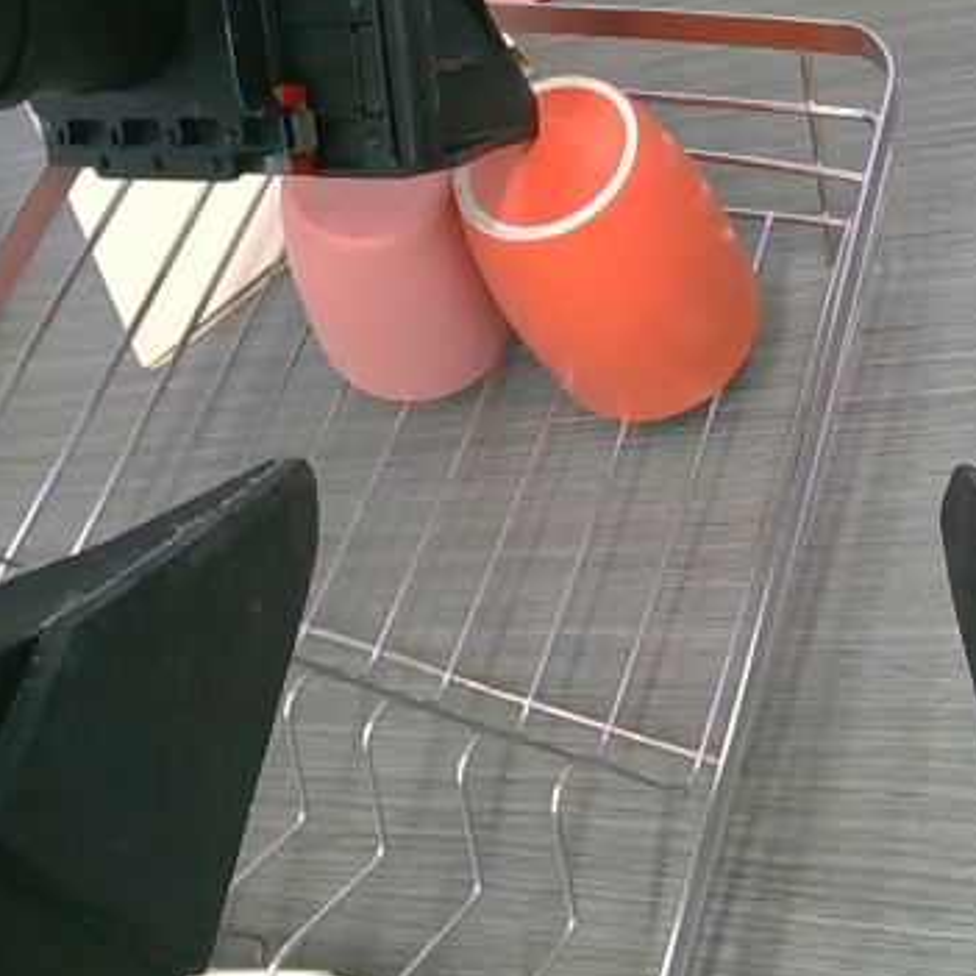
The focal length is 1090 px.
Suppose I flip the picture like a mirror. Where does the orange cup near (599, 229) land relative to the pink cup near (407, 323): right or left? Left.
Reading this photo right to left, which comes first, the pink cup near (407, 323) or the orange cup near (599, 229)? The orange cup.
